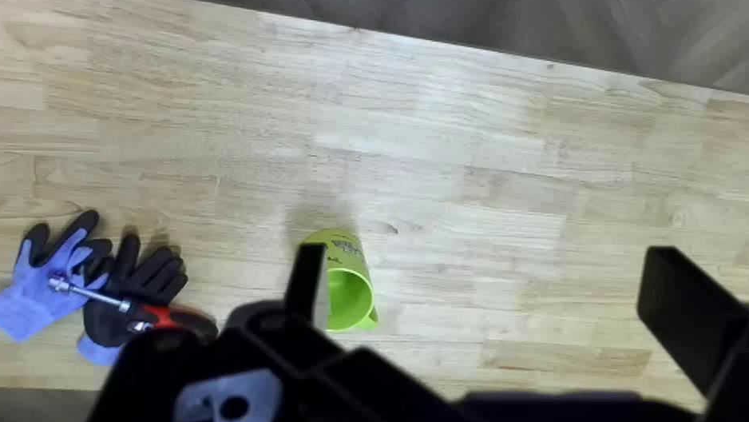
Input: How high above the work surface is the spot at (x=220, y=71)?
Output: roughly 0 mm
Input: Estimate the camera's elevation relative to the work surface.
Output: roughly 643 mm
